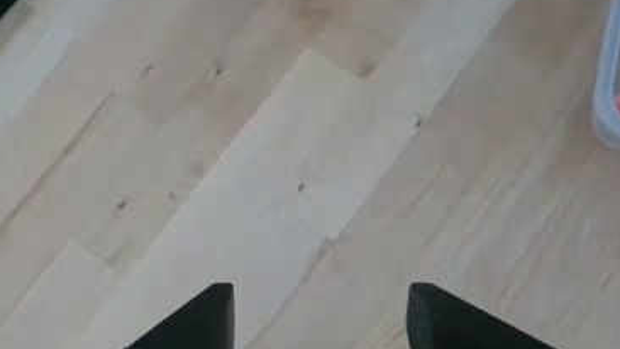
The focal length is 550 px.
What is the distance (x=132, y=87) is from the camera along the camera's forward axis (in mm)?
377

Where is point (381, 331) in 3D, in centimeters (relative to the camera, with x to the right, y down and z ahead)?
(4.2, 9.2, 31.7)

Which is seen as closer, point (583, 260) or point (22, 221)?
point (583, 260)

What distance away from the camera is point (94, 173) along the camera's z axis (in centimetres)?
35.9

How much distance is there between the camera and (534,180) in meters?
0.34

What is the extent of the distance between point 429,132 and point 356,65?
0.07 metres

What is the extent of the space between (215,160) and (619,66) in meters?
0.26

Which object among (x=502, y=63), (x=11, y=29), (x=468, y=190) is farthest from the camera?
(x=11, y=29)

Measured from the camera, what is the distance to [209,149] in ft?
1.18

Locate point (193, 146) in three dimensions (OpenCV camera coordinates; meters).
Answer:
(-0.077, -0.018, 0.361)

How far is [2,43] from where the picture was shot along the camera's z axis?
15.58 inches

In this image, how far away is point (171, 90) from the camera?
37.4cm

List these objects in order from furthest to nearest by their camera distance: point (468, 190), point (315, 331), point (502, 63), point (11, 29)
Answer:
point (11, 29), point (502, 63), point (468, 190), point (315, 331)

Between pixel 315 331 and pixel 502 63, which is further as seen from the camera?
pixel 502 63

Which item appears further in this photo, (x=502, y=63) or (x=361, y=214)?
(x=502, y=63)

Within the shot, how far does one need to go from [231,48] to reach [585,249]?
0.842 ft

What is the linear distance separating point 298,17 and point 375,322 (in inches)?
8.25

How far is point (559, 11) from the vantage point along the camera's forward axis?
373 millimetres

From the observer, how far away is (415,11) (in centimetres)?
38.0

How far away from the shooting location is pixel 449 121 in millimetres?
355

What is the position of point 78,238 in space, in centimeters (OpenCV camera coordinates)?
(-15.1, 4.1, 34.6)

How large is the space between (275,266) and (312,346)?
0.05 m

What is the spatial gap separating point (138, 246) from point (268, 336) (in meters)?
0.10
